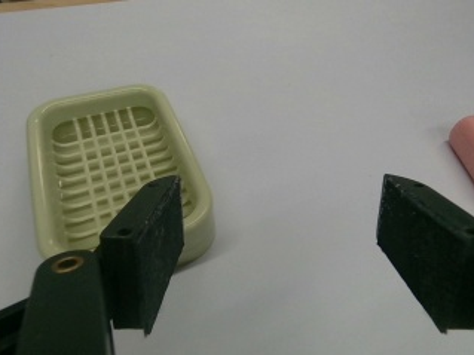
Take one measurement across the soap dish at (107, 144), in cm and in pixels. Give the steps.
True size ≈ 8.8 cm
Edge pixels: (31, 186), (201, 170)
Size in pixels = √((201 - 31)² + (186 - 170)²) = 171 px
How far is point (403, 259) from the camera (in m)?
0.088
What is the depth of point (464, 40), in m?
0.378
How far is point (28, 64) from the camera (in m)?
0.273
